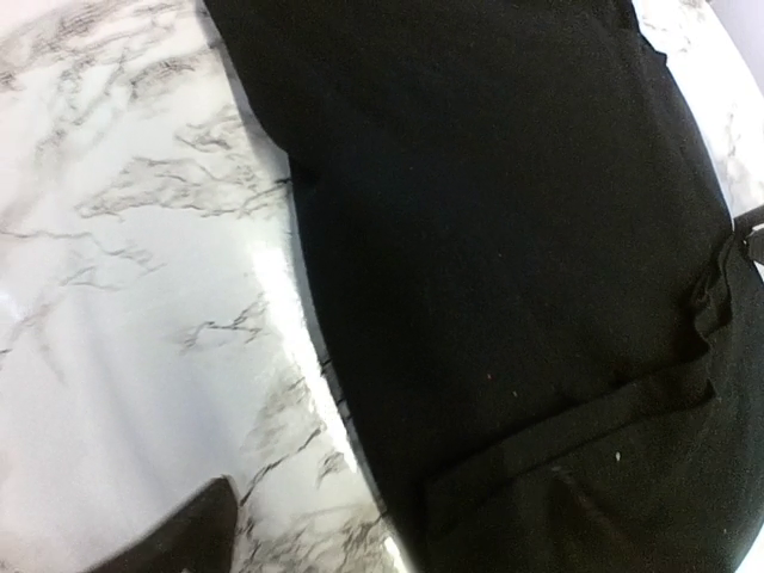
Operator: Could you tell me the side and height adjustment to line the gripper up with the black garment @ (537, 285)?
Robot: 0.053 meters right and 0.032 meters up should do it.
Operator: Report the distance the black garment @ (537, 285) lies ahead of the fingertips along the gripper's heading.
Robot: Roughly 0.066 meters ahead of the tips.
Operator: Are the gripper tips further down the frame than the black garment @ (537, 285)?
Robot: Yes.
